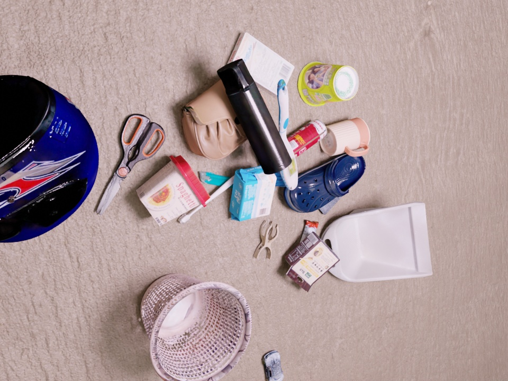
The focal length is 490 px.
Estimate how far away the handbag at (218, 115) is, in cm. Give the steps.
Opposite edges: (196, 96), (223, 158)
Real size ≈ 14.9 cm
Apparent size = √((223 - 196)² + (158 - 96)²) = 68 px
Distance from the camera = focal length · real size / apparent size = 490 · 14.9 / 68 = 107.4 cm
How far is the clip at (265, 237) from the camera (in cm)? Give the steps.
Opposite edges: (265, 220), (256, 258)
Real size ≈ 9.9 cm
Apparent size = √((265 - 256)² + (258 - 220)²) = 39 px
Distance from the camera = focal length · real size / apparent size = 490 · 9.9 / 39 = 124.4 cm
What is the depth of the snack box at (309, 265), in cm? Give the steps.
Opposite edges: (291, 279), (326, 244)
Real size ≈ 13.0 cm
Apparent size = √((326 - 291)² + (279 - 244)²) = 49 px
Distance from the camera = focal length · real size / apparent size = 490 · 13.0 / 49 = 130.0 cm
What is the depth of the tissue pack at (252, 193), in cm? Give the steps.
Opposite edges: (253, 167), (253, 218)
Real size ≈ 12.2 cm
Apparent size = 218 - 167 = 51 px
Distance from the camera = focal length · real size / apparent size = 490 · 12.2 / 51 = 117.2 cm
